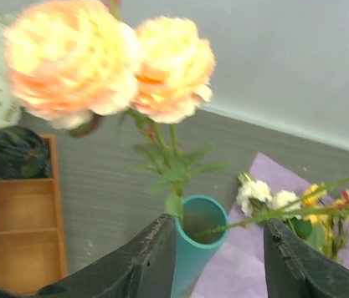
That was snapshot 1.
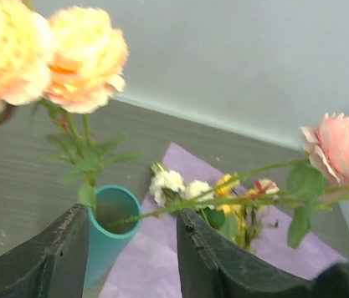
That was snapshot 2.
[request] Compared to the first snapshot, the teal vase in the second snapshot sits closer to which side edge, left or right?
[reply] Left
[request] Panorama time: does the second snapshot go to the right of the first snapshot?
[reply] Yes
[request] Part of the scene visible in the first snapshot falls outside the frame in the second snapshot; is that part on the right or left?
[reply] Left
